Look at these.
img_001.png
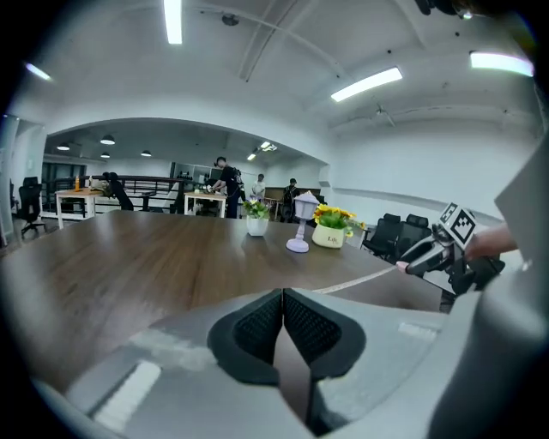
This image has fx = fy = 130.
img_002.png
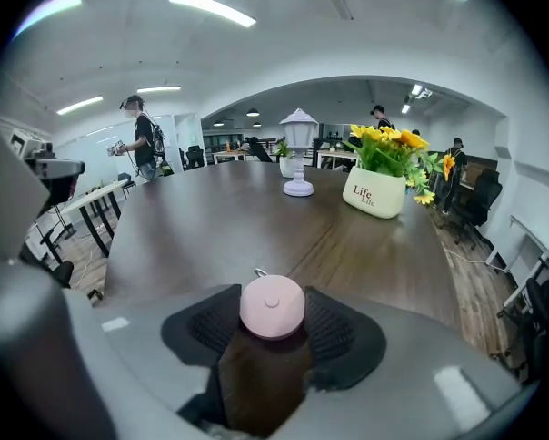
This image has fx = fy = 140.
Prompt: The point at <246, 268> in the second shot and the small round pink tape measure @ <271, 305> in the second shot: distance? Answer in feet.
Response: 0.2 feet

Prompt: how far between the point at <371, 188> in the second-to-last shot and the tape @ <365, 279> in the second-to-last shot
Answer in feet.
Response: 9.6 feet

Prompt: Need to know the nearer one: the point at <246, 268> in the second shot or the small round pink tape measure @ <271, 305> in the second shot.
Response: The small round pink tape measure @ <271, 305> in the second shot

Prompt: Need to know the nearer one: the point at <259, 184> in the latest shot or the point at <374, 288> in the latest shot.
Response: The point at <374, 288> in the latest shot

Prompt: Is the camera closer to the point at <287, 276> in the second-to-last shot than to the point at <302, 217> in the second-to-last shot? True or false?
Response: True

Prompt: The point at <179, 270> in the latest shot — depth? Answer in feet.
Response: 0.4 feet

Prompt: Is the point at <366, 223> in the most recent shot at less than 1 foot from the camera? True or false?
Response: True

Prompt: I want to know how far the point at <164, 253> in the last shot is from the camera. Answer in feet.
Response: 0.5 feet

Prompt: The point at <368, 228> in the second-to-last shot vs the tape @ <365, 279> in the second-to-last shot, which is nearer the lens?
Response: The tape @ <365, 279> in the second-to-last shot

